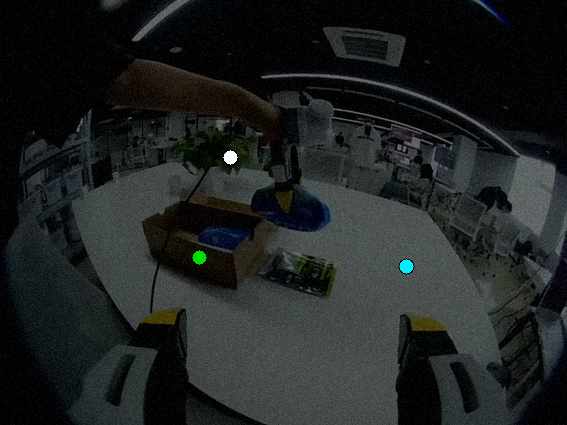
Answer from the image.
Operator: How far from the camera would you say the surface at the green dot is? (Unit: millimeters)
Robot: 336
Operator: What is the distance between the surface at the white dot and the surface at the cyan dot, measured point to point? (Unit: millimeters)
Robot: 796
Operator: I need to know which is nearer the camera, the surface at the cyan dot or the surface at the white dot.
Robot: surface at the cyan dot
